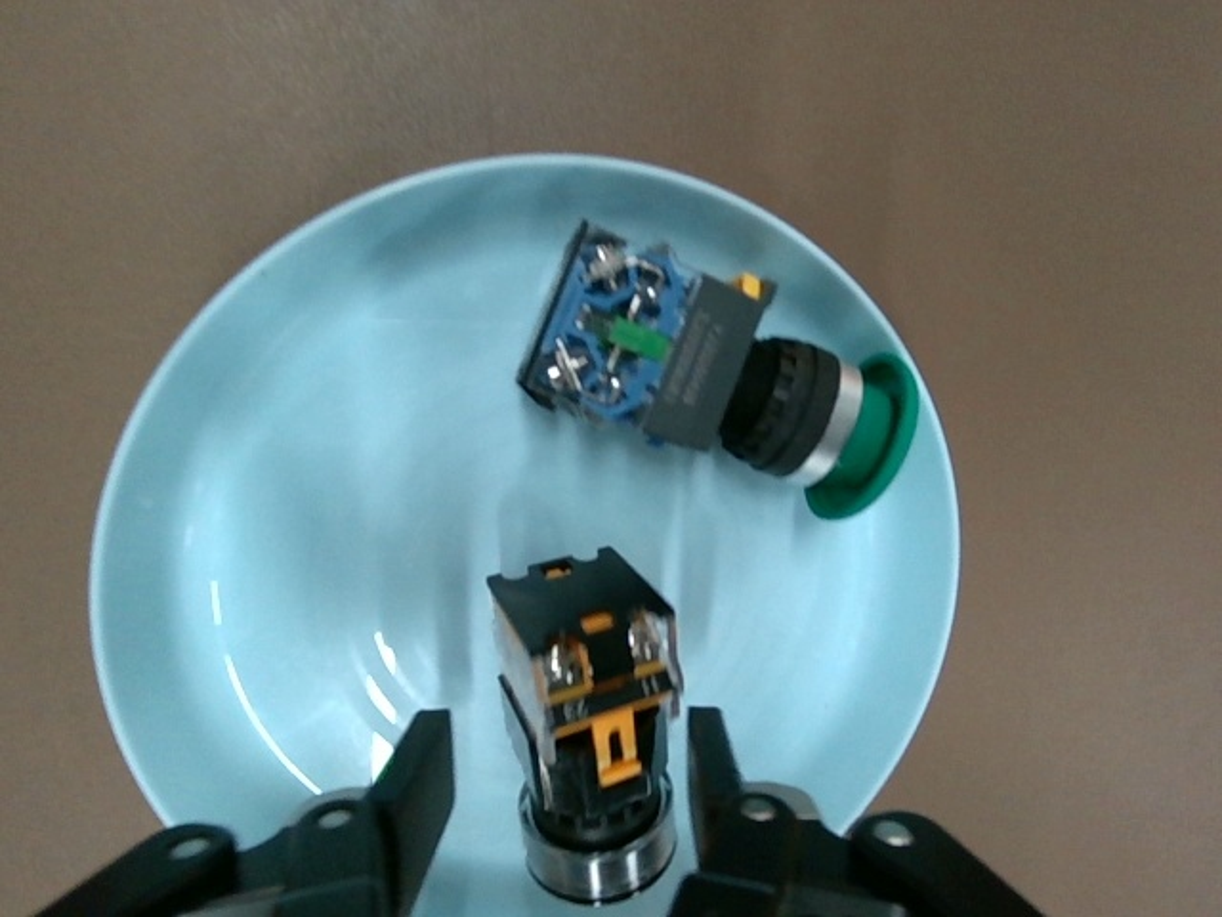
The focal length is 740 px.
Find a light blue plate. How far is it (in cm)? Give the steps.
Location: (337, 457)
Opposite edges: (96, 543), (957, 526)
Apparent span = √((957 - 96)² + (543 - 526)²) = 861 px
Physical span ≈ 18.0 cm
Distance = focal length · physical span / apparent span = 740 · 18.0 / 861 = 15.5 cm
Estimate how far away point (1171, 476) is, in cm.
20.6
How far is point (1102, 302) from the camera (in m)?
0.192
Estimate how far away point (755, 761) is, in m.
0.193
